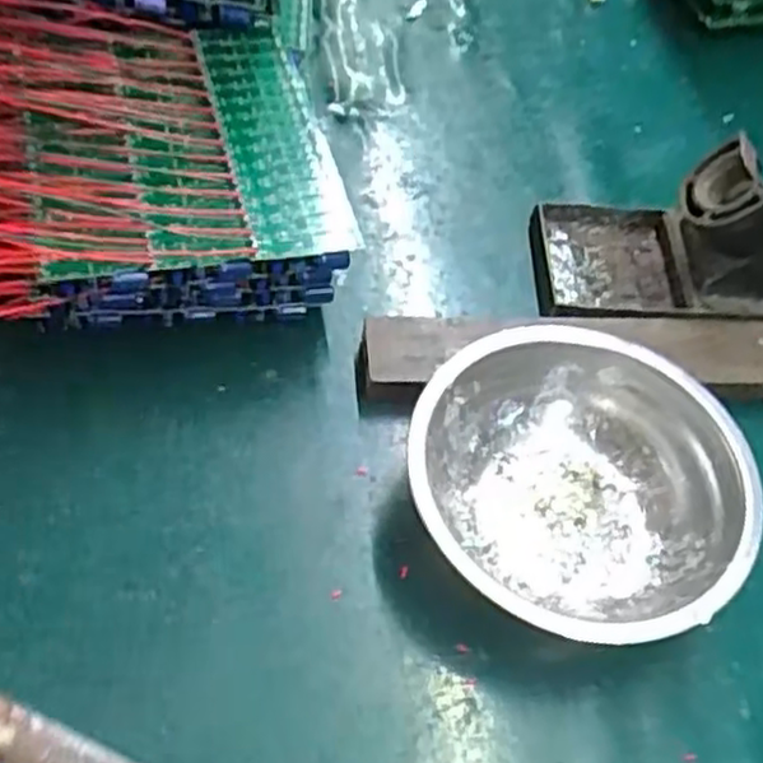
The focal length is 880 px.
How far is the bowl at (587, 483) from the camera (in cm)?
33.7
